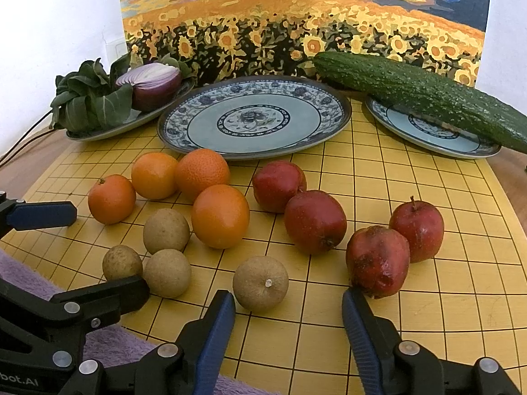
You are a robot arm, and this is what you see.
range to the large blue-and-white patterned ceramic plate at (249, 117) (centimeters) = 24.7
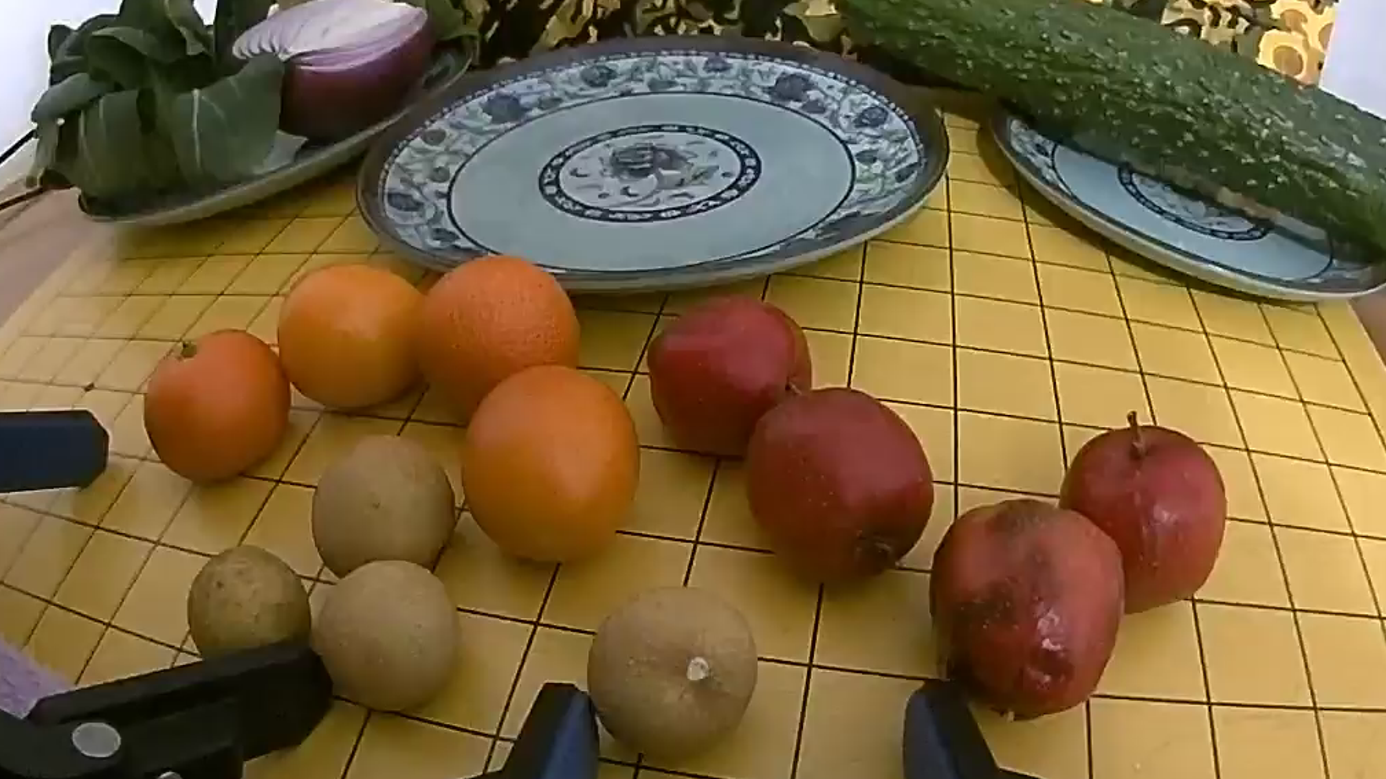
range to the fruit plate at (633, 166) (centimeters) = 24.5
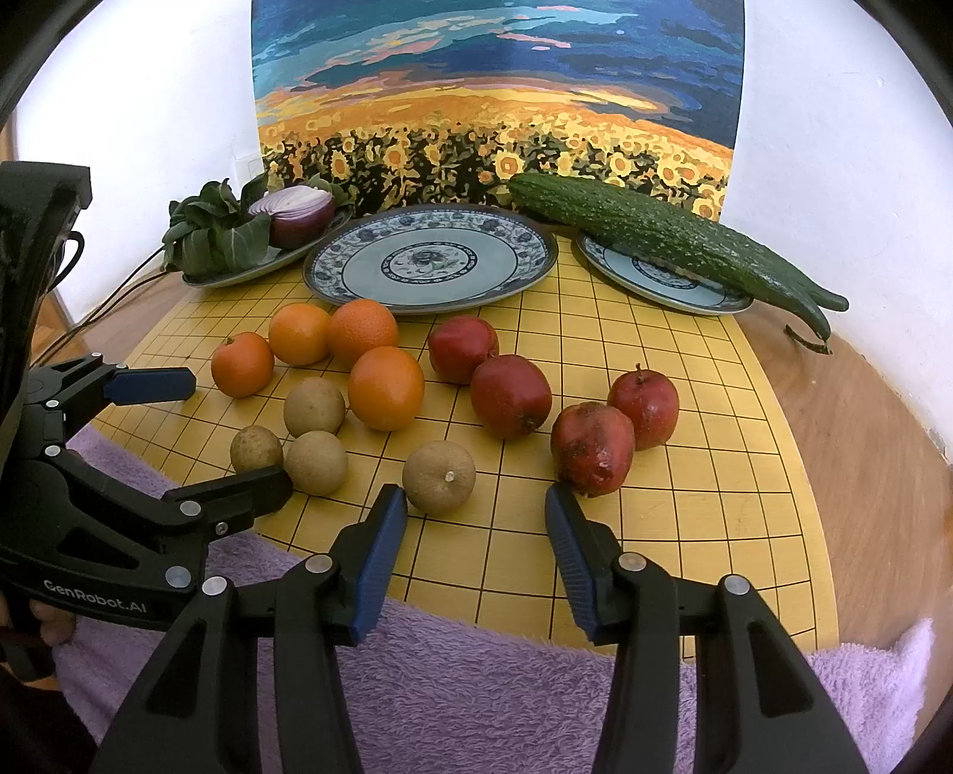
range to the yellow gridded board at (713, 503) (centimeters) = 12.3
